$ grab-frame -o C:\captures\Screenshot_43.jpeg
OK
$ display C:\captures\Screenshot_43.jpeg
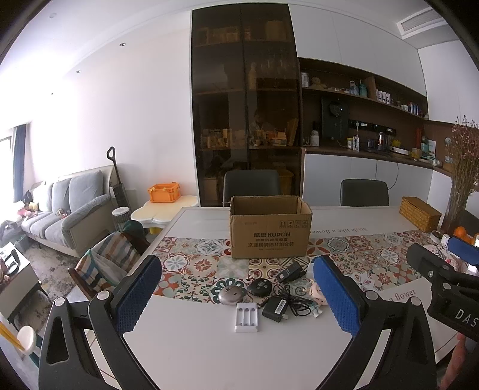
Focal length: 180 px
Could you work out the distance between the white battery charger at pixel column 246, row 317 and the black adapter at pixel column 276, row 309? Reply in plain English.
6.7 centimeters or so.
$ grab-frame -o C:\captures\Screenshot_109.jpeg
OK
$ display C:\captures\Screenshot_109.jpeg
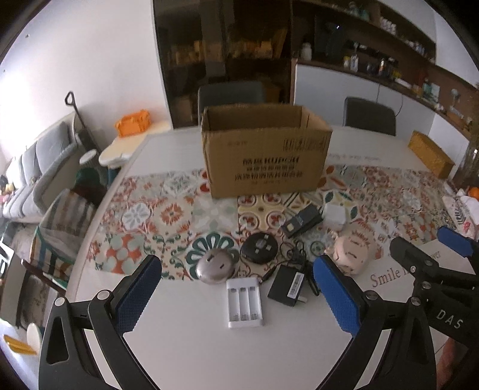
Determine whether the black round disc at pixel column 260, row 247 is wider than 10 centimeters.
no
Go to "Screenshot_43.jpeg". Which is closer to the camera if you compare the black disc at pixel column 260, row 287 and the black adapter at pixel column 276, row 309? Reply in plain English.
It looks like the black adapter is nearer.
